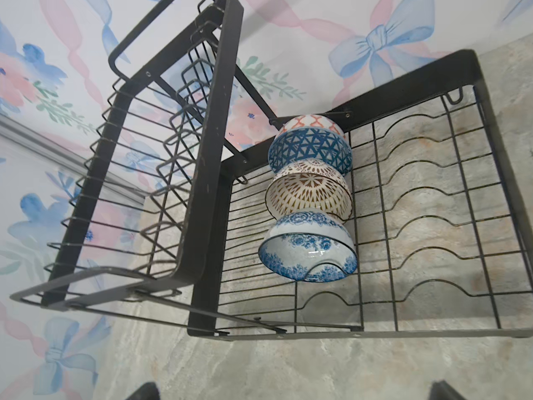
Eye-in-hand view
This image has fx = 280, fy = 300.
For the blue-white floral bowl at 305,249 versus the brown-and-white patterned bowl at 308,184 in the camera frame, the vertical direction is down.
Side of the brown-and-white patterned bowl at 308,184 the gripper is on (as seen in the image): left
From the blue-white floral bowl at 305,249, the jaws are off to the left as seen in the photo.
